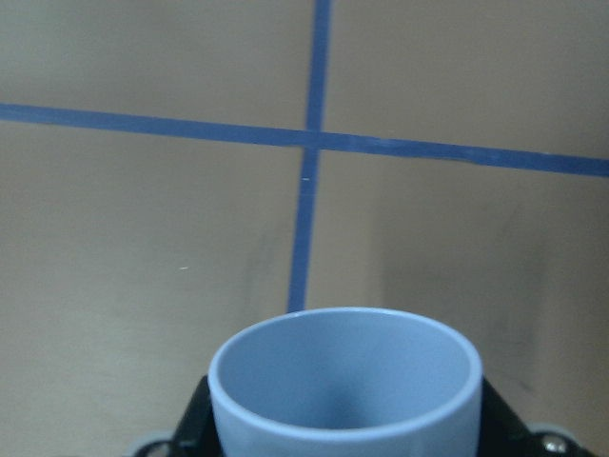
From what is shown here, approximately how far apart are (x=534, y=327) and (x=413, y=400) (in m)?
0.113

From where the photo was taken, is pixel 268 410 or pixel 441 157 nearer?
pixel 268 410

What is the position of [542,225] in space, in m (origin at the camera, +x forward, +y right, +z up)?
(0.242, 0.130, 0.003)

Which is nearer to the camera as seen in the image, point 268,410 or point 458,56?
point 268,410

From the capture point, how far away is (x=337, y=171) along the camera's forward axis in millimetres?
248

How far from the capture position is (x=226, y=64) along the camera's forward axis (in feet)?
0.827

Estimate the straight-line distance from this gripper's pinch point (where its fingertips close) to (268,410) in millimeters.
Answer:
30

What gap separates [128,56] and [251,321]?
16.8cm

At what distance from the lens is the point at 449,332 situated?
195mm

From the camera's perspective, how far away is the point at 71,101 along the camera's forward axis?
0.256m

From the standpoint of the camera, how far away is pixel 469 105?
0.805 feet

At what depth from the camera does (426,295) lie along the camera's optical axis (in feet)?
0.801

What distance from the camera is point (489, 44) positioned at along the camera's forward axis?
24.6 centimetres

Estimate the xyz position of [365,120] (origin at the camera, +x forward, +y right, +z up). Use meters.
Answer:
(0.248, 0.034, 0.061)

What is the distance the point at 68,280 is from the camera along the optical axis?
0.830 feet

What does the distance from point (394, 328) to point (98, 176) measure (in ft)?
0.611

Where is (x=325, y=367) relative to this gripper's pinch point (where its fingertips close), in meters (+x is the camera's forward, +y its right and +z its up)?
(0.017, -0.004, 0.003)

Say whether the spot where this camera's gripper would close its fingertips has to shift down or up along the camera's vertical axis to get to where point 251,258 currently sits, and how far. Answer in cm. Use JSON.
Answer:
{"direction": "up", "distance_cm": 4.2}

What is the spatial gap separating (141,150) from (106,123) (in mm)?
26

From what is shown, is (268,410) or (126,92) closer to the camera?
(268,410)

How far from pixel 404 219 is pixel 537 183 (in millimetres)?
75

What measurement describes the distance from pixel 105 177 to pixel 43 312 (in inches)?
3.37

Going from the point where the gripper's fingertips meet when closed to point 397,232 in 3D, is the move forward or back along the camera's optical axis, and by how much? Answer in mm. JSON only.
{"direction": "forward", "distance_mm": 85}

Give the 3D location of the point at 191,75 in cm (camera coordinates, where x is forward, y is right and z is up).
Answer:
(25.3, -6.5, 8.8)

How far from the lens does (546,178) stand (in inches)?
9.56
